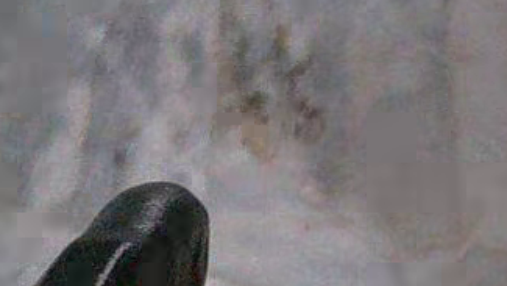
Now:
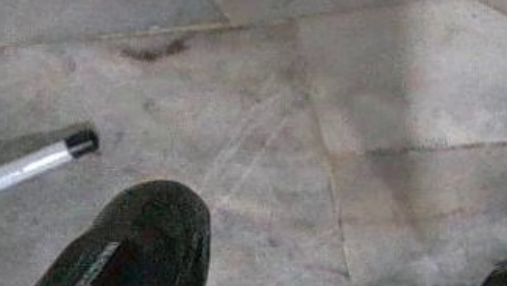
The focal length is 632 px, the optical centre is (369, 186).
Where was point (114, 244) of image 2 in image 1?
on the gripper
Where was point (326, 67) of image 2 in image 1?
out of view
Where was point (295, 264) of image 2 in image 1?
out of view
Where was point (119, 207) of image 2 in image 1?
on the gripper
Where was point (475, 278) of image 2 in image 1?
out of view
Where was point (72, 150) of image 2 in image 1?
out of view
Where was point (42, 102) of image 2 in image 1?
out of view
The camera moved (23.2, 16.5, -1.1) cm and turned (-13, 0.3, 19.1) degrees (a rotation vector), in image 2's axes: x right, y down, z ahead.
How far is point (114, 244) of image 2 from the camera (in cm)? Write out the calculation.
Same point in image 1: it moves with the camera, so can't triangulate
Depth ≈ 7.5 cm
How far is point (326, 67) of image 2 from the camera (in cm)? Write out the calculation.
Same point in image 1: out of view, so can't triangulate
Depth ≈ 68.0 cm
